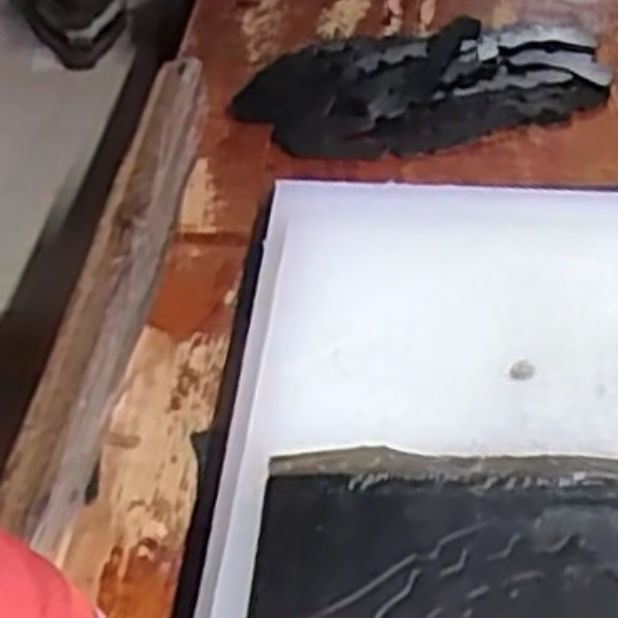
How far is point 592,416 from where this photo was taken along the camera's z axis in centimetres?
53.7

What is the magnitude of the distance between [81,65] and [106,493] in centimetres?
82.4

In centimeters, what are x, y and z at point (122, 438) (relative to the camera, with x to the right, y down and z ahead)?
(-10.2, 7.1, 61.0)

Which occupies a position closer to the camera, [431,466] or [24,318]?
[431,466]

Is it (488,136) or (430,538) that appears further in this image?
(488,136)

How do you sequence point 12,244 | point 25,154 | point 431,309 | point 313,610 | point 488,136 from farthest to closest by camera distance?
point 25,154 → point 12,244 → point 488,136 → point 431,309 → point 313,610

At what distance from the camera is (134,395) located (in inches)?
24.82

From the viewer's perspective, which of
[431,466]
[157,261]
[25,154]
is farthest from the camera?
[25,154]

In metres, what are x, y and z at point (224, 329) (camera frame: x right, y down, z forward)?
(-0.051, 0.012, 0.663)

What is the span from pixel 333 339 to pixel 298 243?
10.8cm

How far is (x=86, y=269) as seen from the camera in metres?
0.678

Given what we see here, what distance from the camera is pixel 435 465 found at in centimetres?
51.9

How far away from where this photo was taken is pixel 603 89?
0.833 metres

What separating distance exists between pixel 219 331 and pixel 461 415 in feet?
0.598

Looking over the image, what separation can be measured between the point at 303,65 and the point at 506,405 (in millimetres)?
396

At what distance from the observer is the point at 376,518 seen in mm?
498

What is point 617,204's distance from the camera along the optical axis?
0.696 metres

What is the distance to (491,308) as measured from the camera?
61.6 cm

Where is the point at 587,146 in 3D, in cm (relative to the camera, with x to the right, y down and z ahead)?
(21.7, -12.7, 79.7)

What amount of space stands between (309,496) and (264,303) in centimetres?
17.0

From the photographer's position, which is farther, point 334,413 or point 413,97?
point 413,97

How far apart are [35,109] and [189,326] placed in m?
0.649

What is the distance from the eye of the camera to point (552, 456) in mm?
519
